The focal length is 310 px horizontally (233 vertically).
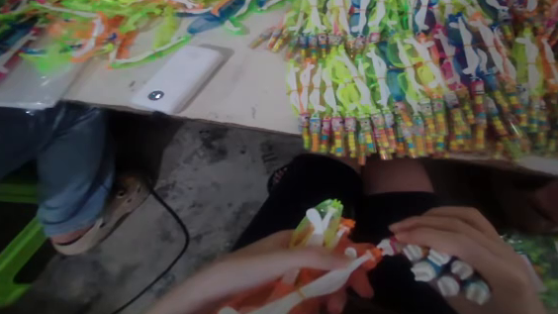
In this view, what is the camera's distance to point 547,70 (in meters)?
0.35

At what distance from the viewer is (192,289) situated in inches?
10.63

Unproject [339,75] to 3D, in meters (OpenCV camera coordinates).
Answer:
(0.083, -0.145, 0.403)

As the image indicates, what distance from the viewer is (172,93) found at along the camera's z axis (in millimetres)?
444

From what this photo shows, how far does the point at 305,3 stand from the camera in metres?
0.46

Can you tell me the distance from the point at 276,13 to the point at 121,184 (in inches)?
28.31

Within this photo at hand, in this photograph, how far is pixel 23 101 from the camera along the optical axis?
1.619 ft

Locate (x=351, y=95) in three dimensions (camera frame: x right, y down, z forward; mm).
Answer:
(95, -103, 389)

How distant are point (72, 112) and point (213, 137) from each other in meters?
0.43

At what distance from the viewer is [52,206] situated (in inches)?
32.89

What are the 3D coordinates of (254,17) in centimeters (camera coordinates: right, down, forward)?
(-4.9, -33.8, 52.3)

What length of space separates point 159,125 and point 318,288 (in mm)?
898

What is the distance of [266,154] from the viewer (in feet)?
3.37

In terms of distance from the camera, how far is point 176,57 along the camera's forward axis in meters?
0.47

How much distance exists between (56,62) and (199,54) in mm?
223

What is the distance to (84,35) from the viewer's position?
0.50 m
